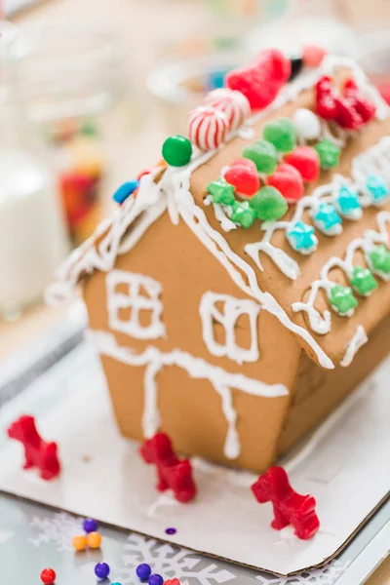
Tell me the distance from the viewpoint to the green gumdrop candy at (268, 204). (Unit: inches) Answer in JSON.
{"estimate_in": 26.7}
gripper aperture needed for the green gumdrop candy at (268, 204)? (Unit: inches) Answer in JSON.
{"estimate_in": 0.6}
